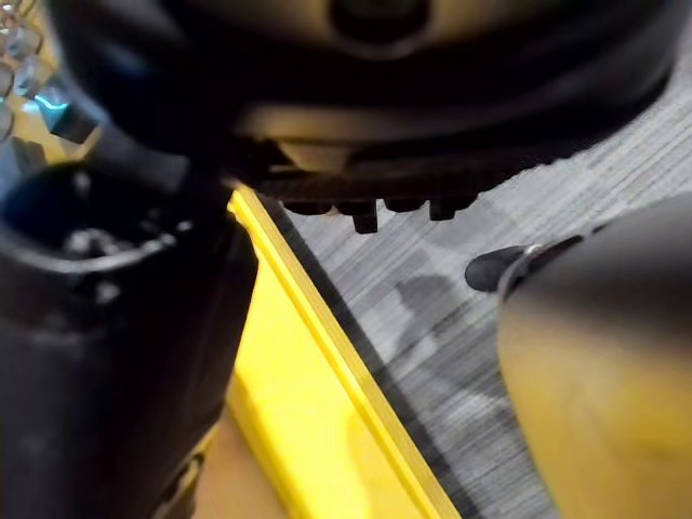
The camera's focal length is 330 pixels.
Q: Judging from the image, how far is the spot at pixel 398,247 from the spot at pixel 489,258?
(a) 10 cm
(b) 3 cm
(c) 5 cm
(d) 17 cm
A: d
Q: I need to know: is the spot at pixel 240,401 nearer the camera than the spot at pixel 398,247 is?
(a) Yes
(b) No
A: a
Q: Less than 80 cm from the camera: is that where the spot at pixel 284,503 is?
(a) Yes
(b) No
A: a
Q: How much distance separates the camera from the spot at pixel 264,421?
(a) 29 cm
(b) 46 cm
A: b
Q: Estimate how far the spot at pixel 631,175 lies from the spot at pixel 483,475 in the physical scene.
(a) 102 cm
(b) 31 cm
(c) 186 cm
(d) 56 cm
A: d
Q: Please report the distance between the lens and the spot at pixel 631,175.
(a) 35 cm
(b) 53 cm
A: b
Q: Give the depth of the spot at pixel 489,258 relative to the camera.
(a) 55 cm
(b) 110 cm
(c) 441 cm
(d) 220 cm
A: a
